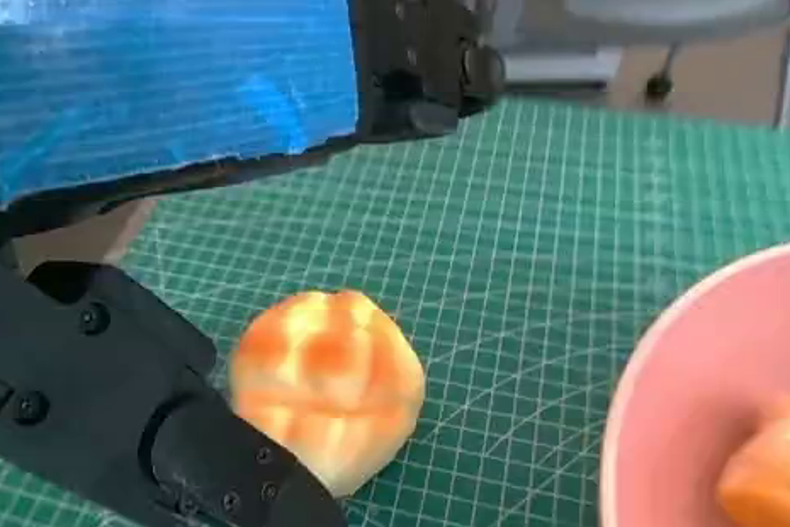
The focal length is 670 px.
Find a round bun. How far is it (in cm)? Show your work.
Position in the image: (328, 369)
Edge pixels: (257, 316), (405, 442)
Apparent size = sqrt((405 - 257)^2 + (442 - 316)^2) = 194 px
Real size ≈ 7.1 cm
Distance from the camera = focal length * real size / apparent size = 670 * 7.1 / 194 = 24.5 cm
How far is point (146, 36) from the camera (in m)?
0.06
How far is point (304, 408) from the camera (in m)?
0.23
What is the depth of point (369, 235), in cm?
34.4
